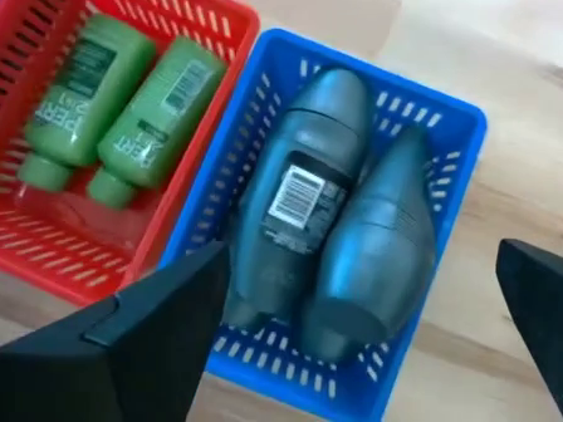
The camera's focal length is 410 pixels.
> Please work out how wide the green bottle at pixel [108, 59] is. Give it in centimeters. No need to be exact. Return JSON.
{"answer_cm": 4}
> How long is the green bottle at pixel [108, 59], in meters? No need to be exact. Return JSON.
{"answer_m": 0.10}
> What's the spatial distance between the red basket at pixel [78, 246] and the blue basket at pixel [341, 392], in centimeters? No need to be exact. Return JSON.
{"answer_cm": 15}
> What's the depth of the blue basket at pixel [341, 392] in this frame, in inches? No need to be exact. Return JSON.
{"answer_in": 7}
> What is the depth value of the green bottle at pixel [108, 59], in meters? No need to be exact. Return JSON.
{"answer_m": 0.21}
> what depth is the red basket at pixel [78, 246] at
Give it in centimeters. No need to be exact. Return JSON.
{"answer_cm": 21}
